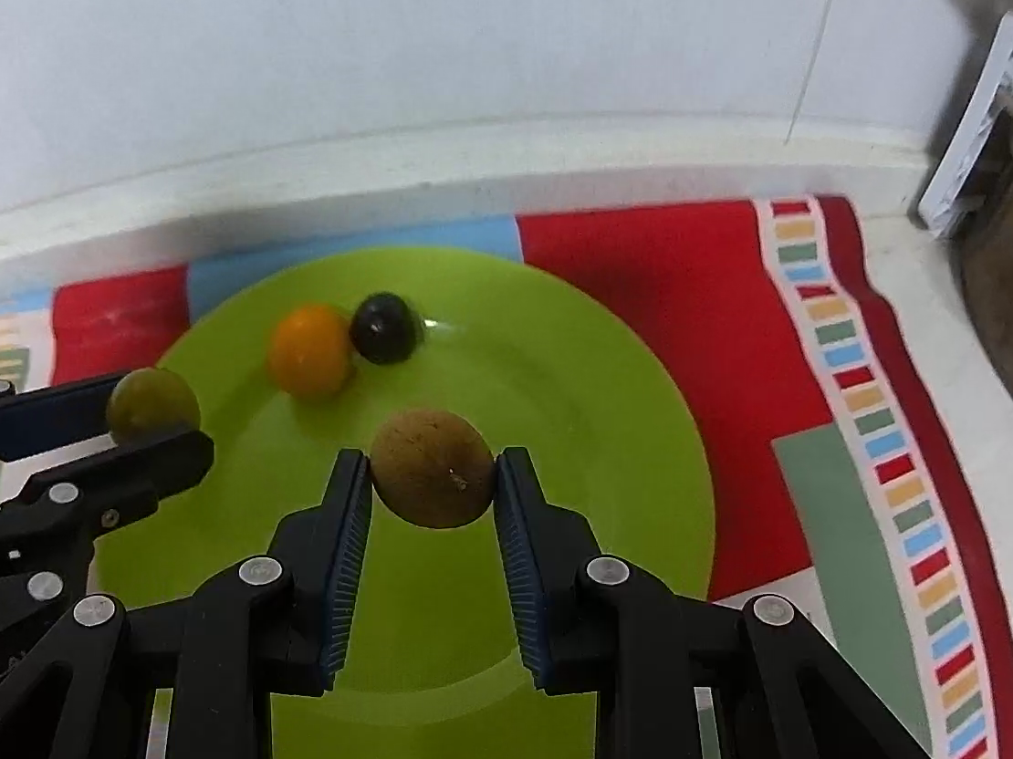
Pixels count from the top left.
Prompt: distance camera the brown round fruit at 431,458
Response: Around 11.2 centimetres

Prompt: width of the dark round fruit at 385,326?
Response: Around 2.8 centimetres

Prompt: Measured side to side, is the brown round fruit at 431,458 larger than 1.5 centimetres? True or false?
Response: True

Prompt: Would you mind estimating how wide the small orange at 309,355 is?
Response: Around 3.3 centimetres

